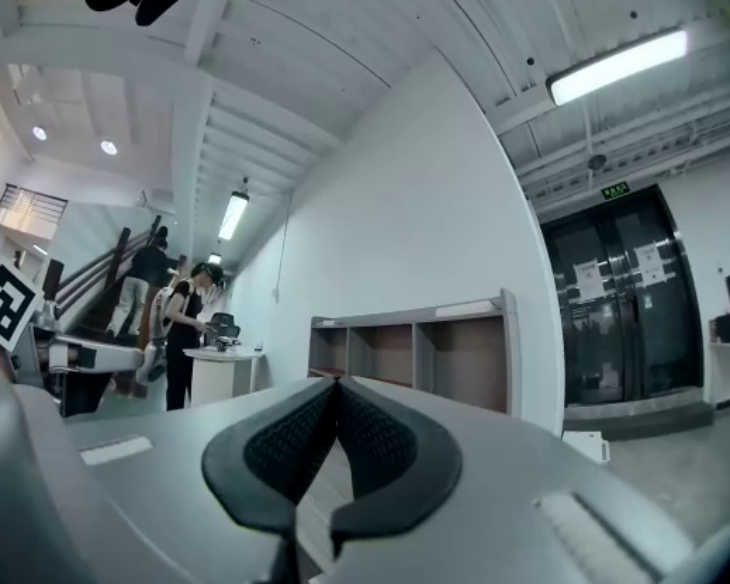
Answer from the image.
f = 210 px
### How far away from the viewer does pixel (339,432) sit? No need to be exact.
10 centimeters.

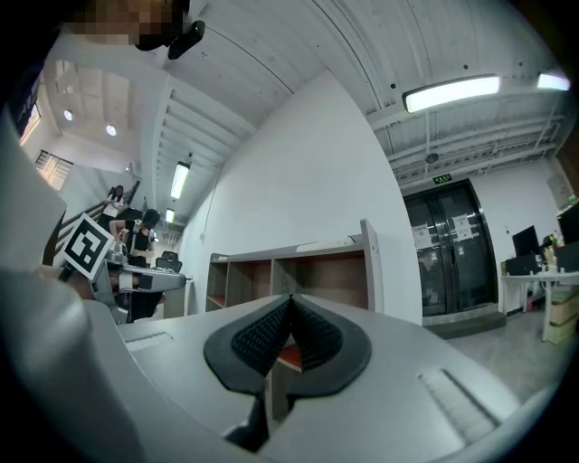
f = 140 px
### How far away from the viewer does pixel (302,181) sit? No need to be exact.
59 centimeters.

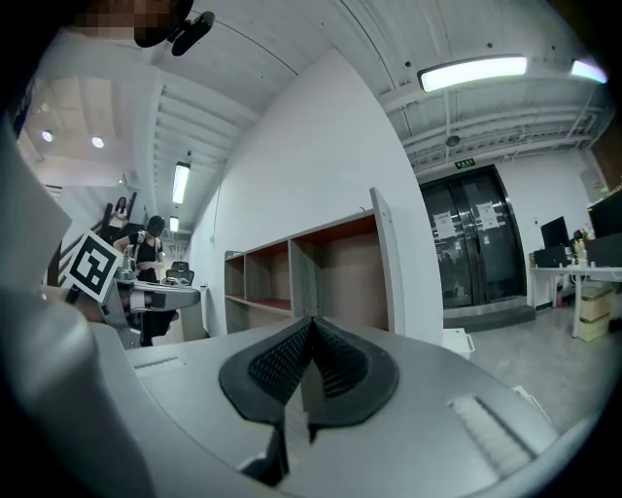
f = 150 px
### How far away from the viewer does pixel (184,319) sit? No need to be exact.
104 centimeters.

